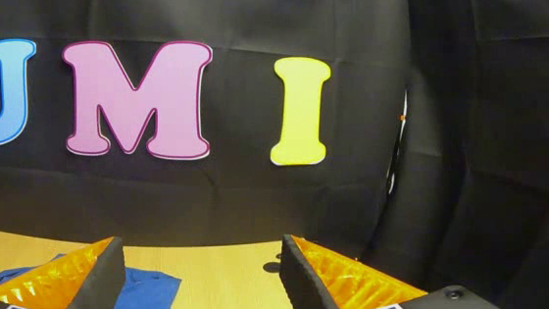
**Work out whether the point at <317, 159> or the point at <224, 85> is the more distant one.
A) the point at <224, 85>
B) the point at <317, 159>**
B)

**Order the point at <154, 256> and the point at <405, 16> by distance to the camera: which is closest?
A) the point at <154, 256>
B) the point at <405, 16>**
A)

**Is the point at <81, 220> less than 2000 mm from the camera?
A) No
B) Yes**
B)

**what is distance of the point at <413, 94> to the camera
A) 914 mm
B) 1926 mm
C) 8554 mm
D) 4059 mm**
A)

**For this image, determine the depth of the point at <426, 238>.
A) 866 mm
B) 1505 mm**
A)

